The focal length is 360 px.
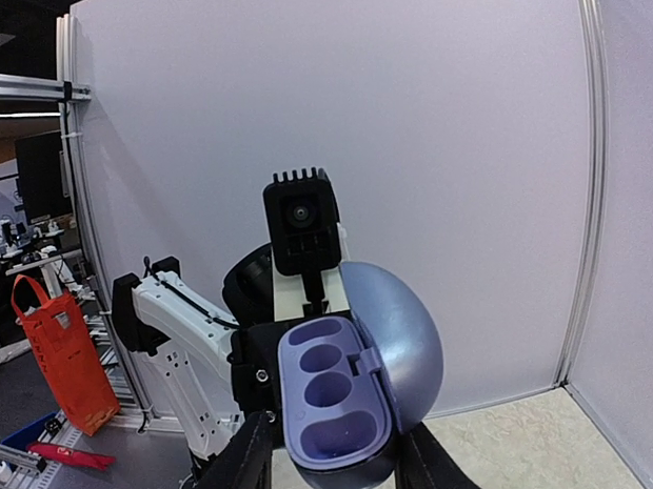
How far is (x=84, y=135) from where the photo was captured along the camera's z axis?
554 mm

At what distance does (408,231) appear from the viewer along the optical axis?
626mm

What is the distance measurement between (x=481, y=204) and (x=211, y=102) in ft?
1.670

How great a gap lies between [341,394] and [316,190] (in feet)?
0.368

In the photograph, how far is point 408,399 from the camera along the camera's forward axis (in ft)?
0.232

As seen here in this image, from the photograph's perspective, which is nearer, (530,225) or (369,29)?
(369,29)

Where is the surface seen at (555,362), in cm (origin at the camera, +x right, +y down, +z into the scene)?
(56.9, 29.4, 73.6)

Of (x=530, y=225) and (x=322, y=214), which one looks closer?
(x=322, y=214)

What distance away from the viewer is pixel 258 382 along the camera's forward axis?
0.182m

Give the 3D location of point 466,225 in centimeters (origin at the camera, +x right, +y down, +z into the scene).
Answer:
(25.6, -3.5, 62.5)

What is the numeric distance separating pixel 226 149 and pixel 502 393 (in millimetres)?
811

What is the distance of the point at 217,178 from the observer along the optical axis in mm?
590

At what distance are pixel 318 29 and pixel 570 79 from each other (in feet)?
1.615

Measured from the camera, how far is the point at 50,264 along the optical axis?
0.779m

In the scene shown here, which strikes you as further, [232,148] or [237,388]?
[232,148]

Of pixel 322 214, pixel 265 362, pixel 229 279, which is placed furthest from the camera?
pixel 229 279

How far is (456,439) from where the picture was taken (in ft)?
2.039

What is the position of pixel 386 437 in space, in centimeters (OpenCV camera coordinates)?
(1.3, 4.4, 7.2)

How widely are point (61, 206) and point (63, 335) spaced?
29.9 cm

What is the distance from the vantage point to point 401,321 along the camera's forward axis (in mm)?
81

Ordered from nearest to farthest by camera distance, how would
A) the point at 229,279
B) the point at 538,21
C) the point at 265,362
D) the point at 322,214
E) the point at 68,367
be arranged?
the point at 265,362
the point at 322,214
the point at 229,279
the point at 538,21
the point at 68,367

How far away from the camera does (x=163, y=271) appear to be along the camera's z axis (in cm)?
41.7

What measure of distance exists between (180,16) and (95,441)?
908mm
